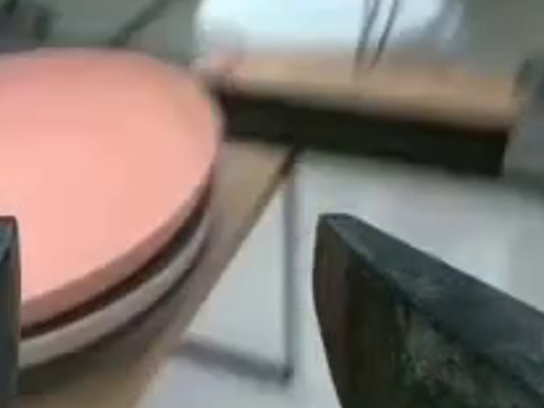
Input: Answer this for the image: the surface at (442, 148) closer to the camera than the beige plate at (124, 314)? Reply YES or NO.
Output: NO
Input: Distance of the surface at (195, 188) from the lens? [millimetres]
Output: 301 mm
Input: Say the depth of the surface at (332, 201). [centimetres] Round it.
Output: 64 cm
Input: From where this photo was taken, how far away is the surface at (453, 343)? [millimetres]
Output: 77 mm
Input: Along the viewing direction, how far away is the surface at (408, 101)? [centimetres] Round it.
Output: 72 cm
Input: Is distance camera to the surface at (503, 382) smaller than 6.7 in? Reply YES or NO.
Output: YES
